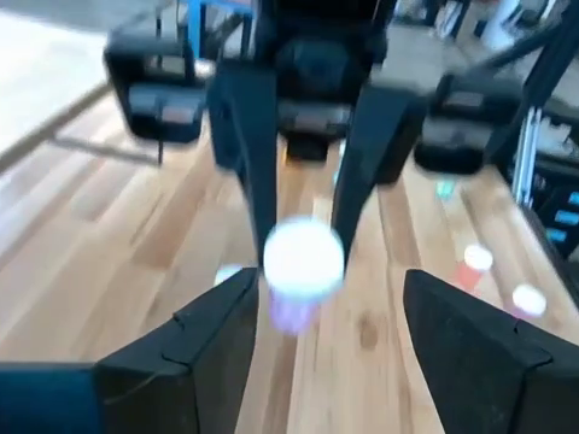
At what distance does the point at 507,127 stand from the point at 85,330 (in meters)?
0.337

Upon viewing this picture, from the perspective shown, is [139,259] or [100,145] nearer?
[139,259]

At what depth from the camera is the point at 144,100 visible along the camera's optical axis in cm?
18.3

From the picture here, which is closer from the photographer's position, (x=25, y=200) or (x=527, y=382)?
(x=527, y=382)

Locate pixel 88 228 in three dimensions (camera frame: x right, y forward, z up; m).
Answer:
(-0.208, 0.412, -0.012)

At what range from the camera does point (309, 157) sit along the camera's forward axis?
199mm

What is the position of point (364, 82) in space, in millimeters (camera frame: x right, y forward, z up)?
(33, 167, 58)

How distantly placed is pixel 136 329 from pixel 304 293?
0.863ft

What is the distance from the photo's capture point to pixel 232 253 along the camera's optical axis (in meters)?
0.417

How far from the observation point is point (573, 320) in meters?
0.417

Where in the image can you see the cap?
(303, 256)

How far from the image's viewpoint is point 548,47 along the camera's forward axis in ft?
1.826

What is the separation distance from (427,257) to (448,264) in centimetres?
2.5

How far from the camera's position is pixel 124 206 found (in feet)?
1.462

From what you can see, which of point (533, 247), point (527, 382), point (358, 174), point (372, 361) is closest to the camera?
point (527, 382)

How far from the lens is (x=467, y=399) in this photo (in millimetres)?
74

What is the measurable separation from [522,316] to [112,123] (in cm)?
57.5

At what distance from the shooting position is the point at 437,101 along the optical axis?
0.172 m
